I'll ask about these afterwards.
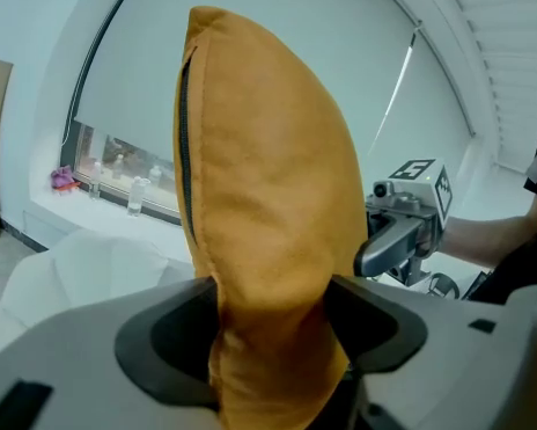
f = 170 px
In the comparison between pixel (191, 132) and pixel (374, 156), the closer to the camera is pixel (191, 132).
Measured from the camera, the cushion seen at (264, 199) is 7 centimetres away.
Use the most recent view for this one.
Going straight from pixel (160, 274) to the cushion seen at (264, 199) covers 83 centimetres.
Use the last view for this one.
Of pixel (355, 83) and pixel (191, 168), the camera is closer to pixel (191, 168).
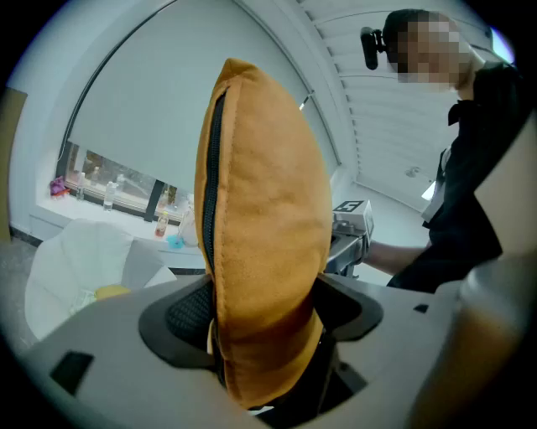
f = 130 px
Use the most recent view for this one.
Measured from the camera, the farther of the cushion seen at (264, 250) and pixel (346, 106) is pixel (346, 106).
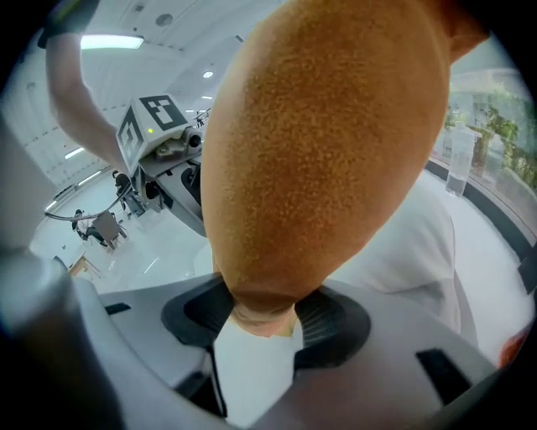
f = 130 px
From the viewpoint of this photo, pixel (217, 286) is 7 centimetres away.
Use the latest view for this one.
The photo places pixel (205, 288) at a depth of 6 centimetres.
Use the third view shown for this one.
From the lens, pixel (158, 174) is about 11 centimetres away.
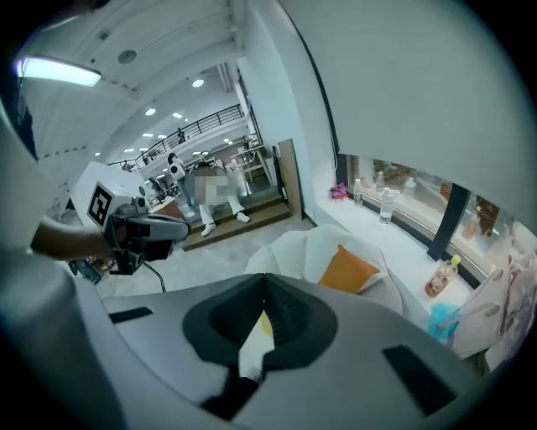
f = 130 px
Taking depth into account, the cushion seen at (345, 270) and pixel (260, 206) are 173 centimetres apart.
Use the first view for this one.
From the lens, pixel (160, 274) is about 70 centimetres away.
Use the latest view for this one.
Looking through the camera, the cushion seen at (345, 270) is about 45 centimetres away.
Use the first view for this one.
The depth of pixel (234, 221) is 7 centimetres.
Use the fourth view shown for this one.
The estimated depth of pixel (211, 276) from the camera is 135 centimetres.
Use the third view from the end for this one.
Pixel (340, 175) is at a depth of 249 centimetres.
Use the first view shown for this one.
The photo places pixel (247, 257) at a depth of 7 centimetres.
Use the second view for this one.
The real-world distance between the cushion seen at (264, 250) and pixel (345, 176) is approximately 314 centimetres.
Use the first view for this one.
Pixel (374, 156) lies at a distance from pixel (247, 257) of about 129 centimetres.
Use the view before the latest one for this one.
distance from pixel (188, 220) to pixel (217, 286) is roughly 9 centimetres
